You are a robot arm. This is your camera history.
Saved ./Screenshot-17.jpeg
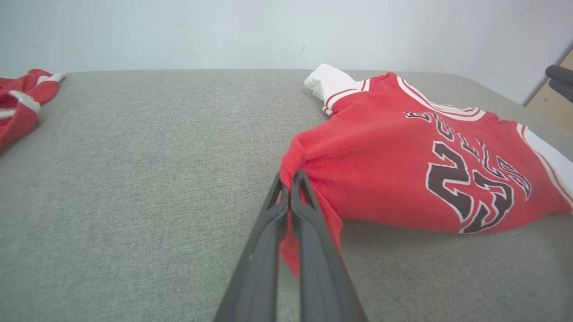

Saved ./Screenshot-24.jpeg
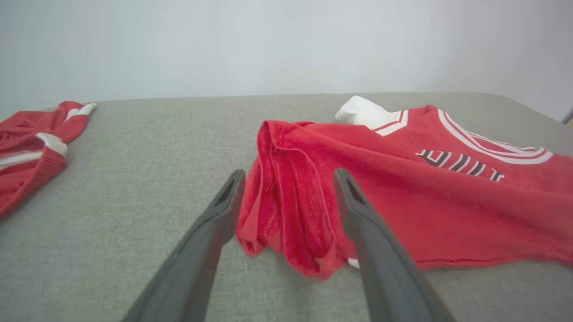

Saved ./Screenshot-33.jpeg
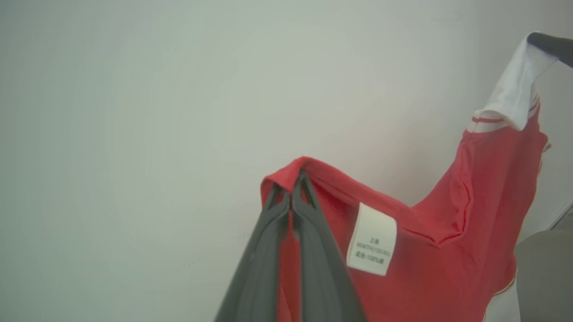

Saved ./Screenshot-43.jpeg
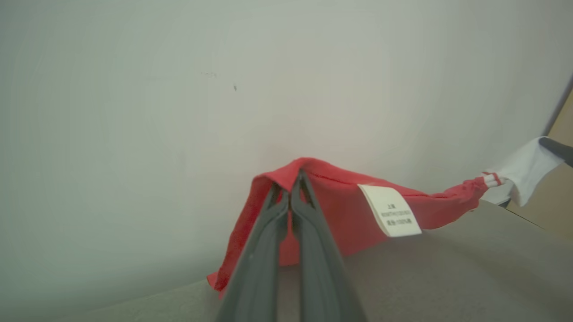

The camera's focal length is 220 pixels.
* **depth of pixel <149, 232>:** 35 centimetres
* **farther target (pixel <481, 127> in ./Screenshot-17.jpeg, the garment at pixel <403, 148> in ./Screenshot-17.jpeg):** pixel <481, 127> in ./Screenshot-17.jpeg
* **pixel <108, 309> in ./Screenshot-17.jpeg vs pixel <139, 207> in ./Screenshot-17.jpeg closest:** pixel <108, 309> in ./Screenshot-17.jpeg
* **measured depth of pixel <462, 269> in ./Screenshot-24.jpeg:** 16 centimetres
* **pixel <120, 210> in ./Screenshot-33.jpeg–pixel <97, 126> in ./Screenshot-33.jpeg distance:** 13 centimetres
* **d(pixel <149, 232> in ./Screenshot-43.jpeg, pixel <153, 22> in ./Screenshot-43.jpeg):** 31 centimetres
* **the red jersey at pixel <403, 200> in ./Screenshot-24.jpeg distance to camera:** 18 centimetres
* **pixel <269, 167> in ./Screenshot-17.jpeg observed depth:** 21 centimetres
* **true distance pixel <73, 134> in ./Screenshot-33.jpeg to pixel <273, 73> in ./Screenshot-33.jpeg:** 30 centimetres
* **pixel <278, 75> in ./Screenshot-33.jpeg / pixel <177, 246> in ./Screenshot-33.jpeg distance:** 31 centimetres
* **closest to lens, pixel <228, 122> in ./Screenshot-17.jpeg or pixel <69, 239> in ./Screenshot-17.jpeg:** pixel <69, 239> in ./Screenshot-17.jpeg
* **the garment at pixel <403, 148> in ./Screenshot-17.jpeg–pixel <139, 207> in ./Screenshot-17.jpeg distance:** 21 centimetres
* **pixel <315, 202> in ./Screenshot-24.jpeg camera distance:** 15 centimetres
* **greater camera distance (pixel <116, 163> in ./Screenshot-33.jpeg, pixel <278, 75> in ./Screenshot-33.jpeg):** pixel <278, 75> in ./Screenshot-33.jpeg
